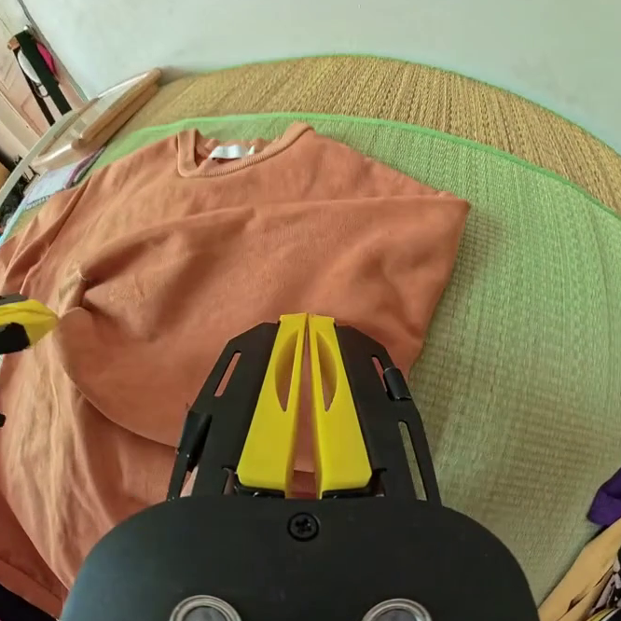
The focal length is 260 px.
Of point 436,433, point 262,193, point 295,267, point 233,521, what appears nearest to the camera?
point 233,521

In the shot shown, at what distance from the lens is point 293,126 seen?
0.888ft

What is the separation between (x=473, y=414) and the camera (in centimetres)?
16.6

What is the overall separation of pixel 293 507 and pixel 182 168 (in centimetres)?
38.2

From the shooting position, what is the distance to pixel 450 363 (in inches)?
7.21

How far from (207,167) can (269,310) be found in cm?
21.5

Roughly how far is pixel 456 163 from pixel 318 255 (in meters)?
0.22

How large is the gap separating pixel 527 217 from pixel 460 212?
0.11 meters

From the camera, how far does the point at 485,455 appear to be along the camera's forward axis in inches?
5.99

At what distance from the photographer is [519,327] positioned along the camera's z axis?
0.18 metres

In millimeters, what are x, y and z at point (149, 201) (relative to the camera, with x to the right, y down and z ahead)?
(-210, -145, 288)

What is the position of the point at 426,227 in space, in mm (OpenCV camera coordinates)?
(94, -68, 195)

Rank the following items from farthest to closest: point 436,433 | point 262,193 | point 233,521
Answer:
point 262,193 > point 436,433 > point 233,521

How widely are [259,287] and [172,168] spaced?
25.1 centimetres

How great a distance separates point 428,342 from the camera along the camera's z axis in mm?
192

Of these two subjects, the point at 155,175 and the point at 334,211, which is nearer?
the point at 334,211

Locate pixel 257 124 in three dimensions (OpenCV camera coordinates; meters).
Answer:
(-0.076, -0.276, 0.327)

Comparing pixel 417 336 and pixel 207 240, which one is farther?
pixel 207 240

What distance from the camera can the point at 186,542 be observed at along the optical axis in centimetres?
3.6

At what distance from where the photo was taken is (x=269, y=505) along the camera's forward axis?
0.05 metres

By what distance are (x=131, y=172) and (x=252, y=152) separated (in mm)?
218

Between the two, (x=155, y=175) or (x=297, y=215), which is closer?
(x=297, y=215)

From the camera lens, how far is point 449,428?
165 mm
